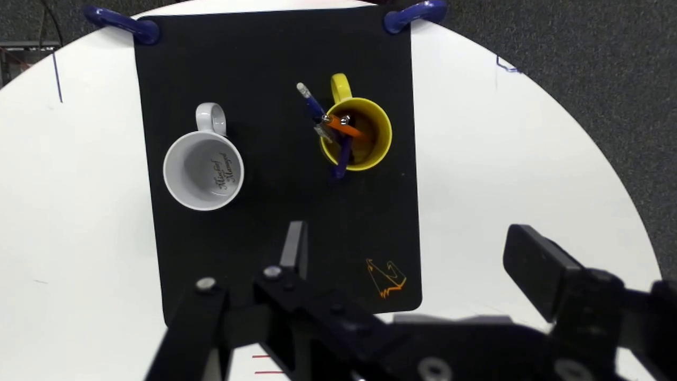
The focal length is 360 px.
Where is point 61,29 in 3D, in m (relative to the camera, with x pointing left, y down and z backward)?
(0.877, -0.510, -1.140)

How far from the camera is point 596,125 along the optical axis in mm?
1309

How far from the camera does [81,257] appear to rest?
1.630ft

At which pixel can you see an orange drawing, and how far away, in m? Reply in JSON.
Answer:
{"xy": [389, 286], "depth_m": 0.530}

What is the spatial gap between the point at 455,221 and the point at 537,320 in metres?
0.202

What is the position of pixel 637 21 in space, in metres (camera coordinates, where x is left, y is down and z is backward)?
(-1.041, -0.589, -1.284)

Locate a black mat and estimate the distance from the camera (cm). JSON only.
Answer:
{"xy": [275, 63], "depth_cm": 49.4}

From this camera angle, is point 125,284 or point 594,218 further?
point 594,218

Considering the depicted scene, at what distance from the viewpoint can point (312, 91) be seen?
50.0cm

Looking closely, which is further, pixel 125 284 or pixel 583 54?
pixel 583 54

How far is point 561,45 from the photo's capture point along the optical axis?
1274mm

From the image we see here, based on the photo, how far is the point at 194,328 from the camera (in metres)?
0.088

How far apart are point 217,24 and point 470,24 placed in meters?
1.038

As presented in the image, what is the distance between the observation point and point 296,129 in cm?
50.3

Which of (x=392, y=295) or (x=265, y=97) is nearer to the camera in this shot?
(x=265, y=97)

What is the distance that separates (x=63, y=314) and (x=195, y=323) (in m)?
0.556

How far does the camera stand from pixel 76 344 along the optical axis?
1.660ft

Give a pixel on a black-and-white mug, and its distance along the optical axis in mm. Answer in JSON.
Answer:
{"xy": [203, 170], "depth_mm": 484}

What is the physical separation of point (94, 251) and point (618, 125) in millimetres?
1596

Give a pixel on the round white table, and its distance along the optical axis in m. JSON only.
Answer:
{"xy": [509, 153], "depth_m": 0.528}

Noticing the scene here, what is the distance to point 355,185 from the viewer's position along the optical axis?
514mm
